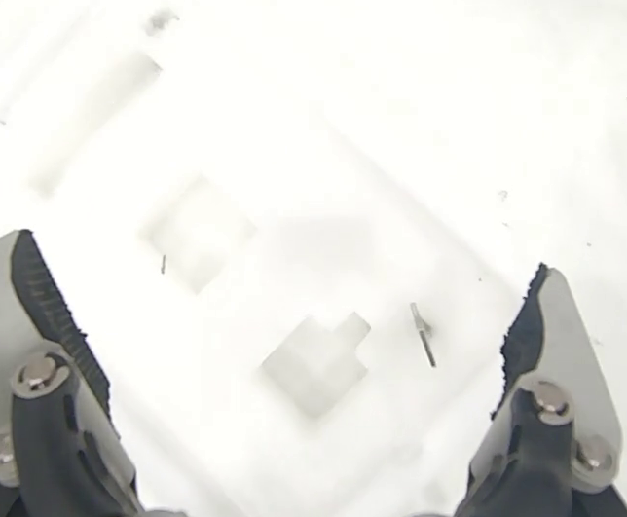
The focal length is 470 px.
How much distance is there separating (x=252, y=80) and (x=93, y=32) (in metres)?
0.106

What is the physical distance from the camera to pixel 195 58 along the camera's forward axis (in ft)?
0.873

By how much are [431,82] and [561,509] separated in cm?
22.4

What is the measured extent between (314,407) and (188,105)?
0.184m

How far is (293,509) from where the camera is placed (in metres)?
0.251

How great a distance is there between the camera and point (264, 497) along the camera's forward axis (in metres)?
0.252

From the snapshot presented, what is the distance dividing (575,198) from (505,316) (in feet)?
0.232

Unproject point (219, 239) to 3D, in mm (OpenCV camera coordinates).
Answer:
(-52, -11, 258)

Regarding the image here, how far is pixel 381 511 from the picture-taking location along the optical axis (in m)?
0.247

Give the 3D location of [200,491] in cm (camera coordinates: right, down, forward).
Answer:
(-6.2, 12.8, 25.5)

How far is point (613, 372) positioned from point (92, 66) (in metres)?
0.336

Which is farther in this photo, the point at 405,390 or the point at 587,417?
the point at 405,390

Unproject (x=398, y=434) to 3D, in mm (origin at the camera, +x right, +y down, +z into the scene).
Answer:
(45, 92, 247)

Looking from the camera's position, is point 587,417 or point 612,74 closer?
point 587,417

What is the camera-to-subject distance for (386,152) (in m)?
0.252

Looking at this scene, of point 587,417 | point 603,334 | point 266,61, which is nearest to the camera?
point 587,417

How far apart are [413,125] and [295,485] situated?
20.3 centimetres

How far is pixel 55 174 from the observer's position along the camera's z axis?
271 mm

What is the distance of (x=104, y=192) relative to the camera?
0.873ft

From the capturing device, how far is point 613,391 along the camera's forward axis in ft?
0.773

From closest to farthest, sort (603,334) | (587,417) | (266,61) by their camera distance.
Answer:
(587,417) → (603,334) → (266,61)

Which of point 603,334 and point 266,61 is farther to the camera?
point 266,61

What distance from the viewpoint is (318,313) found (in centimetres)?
25.2
